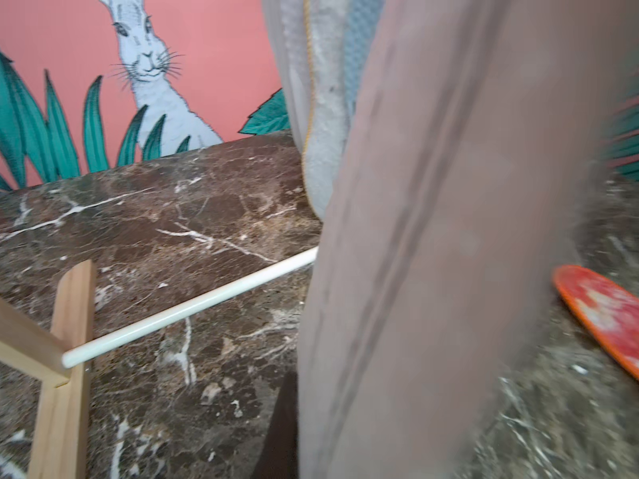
> Checking: how far is the spot at (104, 250) from my camera right now? (in cm) Format: JSON
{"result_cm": 30.4}
> Given the spot at (127, 294) and the spot at (215, 365), return the one closer to the camera. Format: JSON
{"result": "spot at (215, 365)"}
> Quick one: depth of the spot at (47, 276)? (in cm) Format: JSON
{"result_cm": 27.8}
> Please determine whether the spot at (239, 19) is closer to the camera than the spot at (274, 233). Format: JSON
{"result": false}
